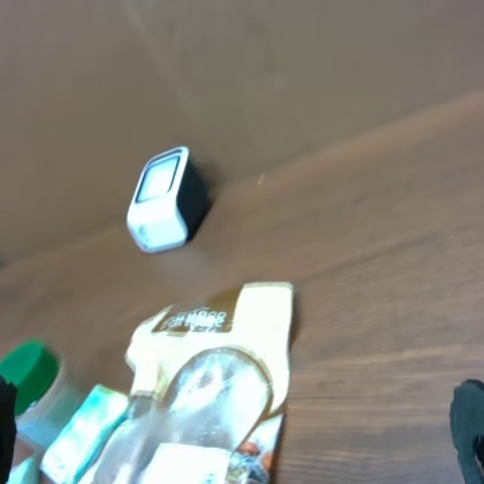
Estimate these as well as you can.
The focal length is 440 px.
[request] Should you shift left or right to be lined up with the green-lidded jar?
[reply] I'm going with left.
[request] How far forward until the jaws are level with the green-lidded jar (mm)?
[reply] Around 199 millimetres forward.
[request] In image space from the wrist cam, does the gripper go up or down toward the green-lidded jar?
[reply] Camera frame says down.
